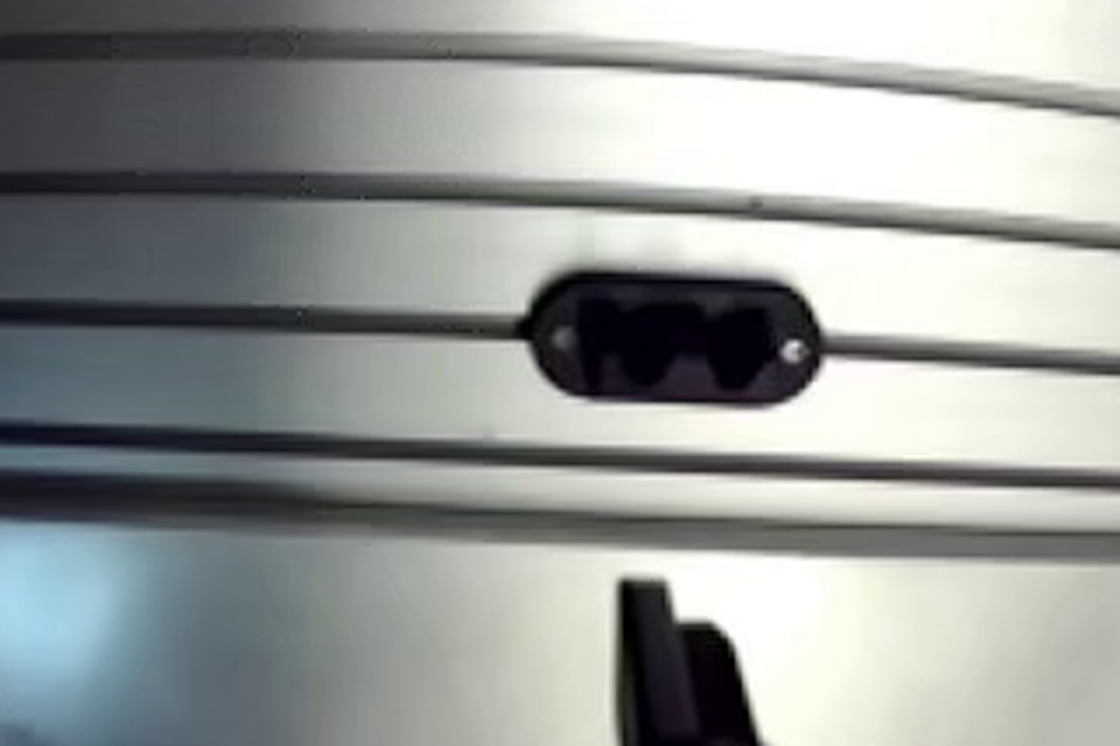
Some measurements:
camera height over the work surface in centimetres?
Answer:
45.1cm
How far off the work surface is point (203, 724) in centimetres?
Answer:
0.0cm
